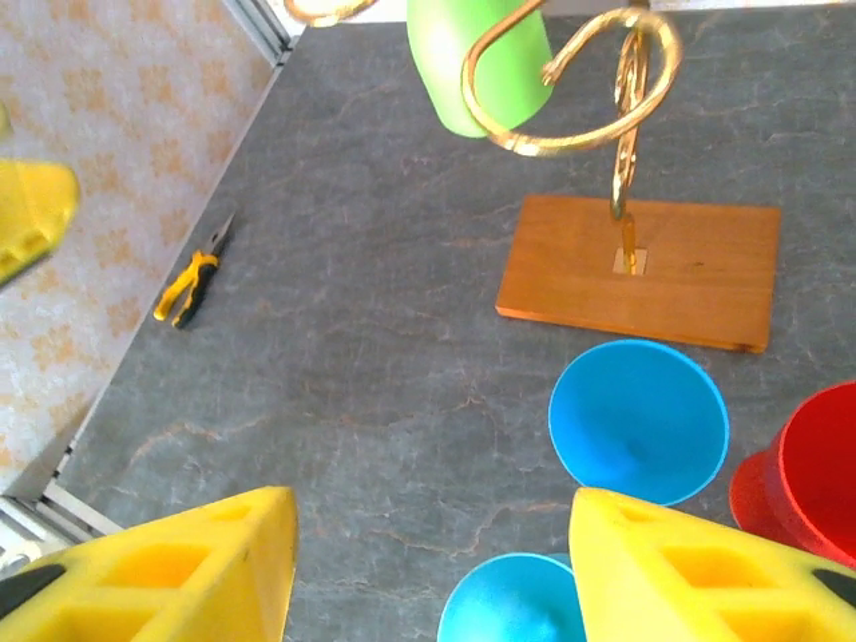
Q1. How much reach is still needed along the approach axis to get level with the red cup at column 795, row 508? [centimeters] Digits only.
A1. 9.5

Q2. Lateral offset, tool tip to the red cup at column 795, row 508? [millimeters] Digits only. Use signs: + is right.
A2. 155

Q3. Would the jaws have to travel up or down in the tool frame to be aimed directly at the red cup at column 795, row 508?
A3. down

